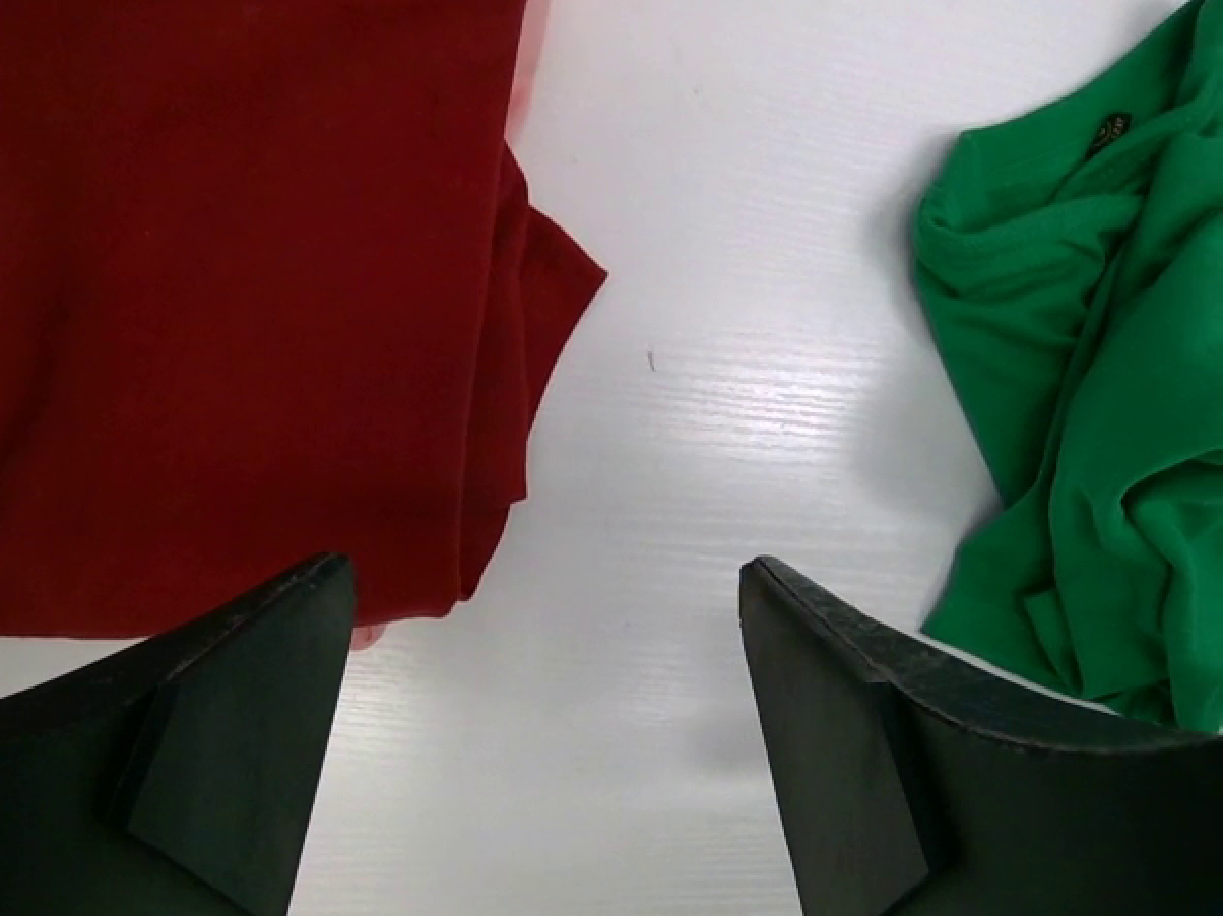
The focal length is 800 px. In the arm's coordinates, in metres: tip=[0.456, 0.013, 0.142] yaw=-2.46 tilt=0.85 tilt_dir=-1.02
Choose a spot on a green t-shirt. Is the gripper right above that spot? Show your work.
Green t-shirt: pixel (1071, 218)
Where the gripper would land: (512, 516)
Error right in the image ≈ 0.191 m
Error up in the image ≈ 0.099 m
Image right, in the arm's axes = (cos(yaw), sin(yaw)) = (cos(-2.46), sin(-2.46)) = (-0.777, -0.630)
Image up, in the arm's axes = (-sin(yaw), cos(yaw)) = (0.630, -0.777)
Move = error right × image right + error up × image up = 0.191 × (-0.777, -0.630) + 0.099 × (0.630, -0.777) = (-0.086, -0.197) m
New position = tip + move = (0.456, 0.013) + (-0.086, -0.197) = (0.370, -0.184) m
Length of the move = √((-0.086)² + (-0.197)²) = 0.215 m
Lined up (within 0.02 m)? 0.215 ≥ 0.02, so no
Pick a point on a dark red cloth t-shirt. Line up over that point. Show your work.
Dark red cloth t-shirt: pixel (254, 303)
Where the gripper would land: (512, 516)
Error right in the image ≈ -0.066 m
Error up in the image ≈ 0.059 m
Image right, in the arm's axes = (cos(yaw), sin(yaw)) = (cos(-2.46), sin(-2.46)) = (-0.777, -0.630)
Image up, in the arm's axes = (-sin(yaw), cos(yaw)) = (0.630, -0.777)
Move = error right × image right + error up × image up = -0.066 × (-0.777, -0.630) + 0.059 × (0.630, -0.777) = (0.088, -0.004) m
New position = tip + move = (0.456, 0.013) + (0.088, -0.004) = (0.544, 0.009) m
Length of the move = √(0.088² + (-0.004)²) = 0.088 m
Lined up already (within 0.02 m)? 0.088 ≥ 0.02, so no
